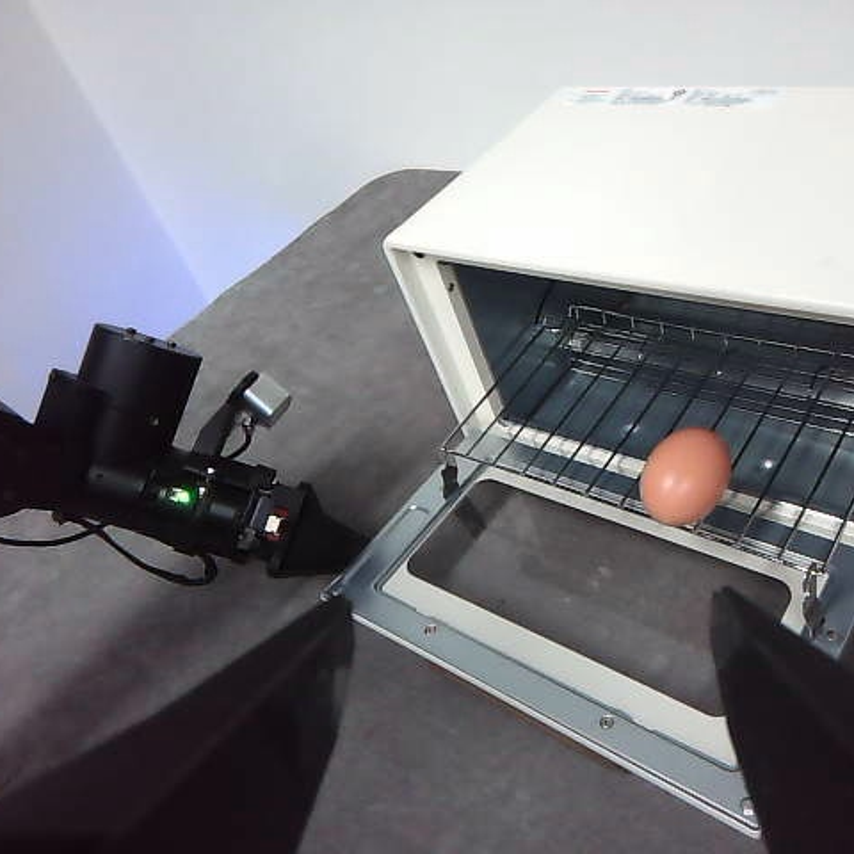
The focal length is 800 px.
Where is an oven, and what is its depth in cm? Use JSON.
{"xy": [822, 276], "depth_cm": 34.5}
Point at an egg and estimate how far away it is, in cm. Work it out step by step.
Location: (684, 481)
Opposite edges: (685, 429), (685, 523)
Size in pixels = 523 - 429 = 94 px
Real size ~ 5.2 cm
Depth = focal length * real size / size in pixels = 800 * 5.2 / 94 = 44.3 cm
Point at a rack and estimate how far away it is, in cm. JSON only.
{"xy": [596, 383], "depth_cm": 61.2}
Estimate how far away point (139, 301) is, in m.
1.317
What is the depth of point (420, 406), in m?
0.678
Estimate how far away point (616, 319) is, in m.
0.608
